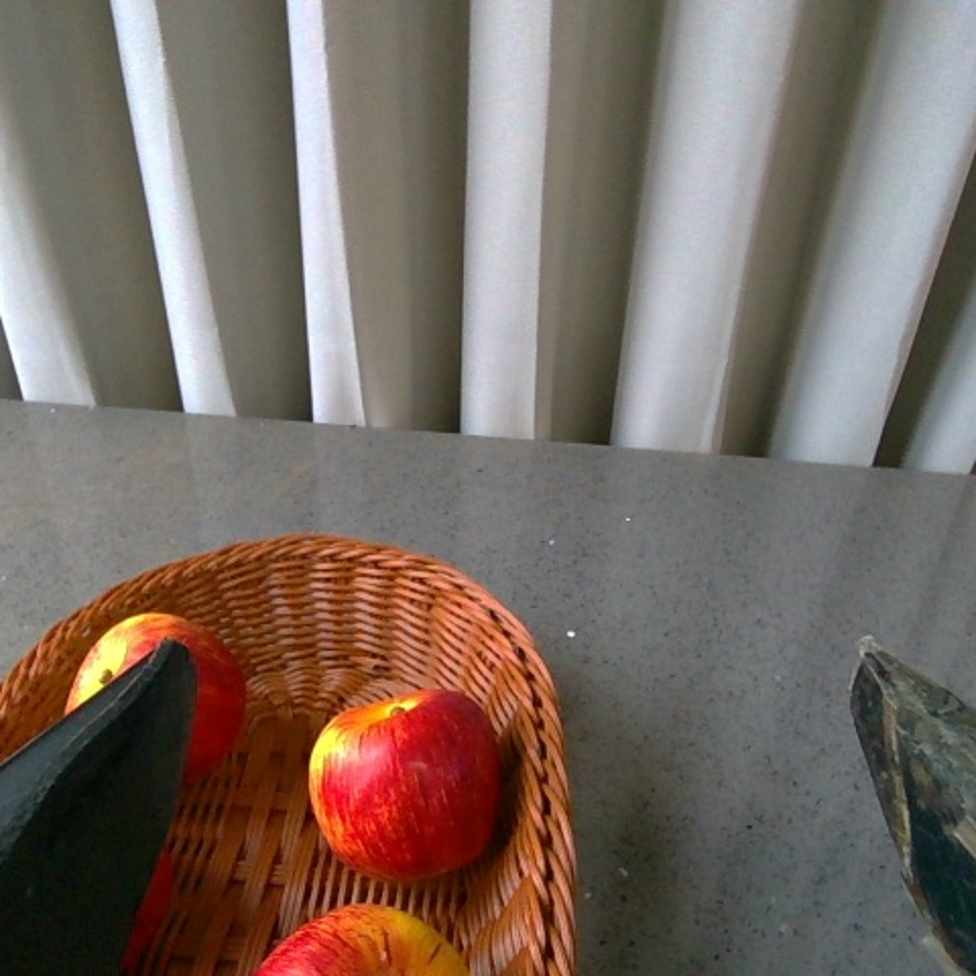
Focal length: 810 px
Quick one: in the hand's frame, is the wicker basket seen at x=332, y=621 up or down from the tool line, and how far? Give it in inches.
down by 8.0 inches
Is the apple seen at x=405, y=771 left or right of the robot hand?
left
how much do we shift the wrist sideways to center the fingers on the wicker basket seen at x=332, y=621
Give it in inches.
left by 2.6 inches
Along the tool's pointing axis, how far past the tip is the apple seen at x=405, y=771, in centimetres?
roughly 12.0 centimetres
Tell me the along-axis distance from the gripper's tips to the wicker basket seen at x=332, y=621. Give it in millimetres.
roughly 266 millimetres
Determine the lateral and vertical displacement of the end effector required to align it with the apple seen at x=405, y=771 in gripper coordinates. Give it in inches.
left by 0.8 inches, down by 6.1 inches
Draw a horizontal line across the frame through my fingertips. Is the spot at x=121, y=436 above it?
yes
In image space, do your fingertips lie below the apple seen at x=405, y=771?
no
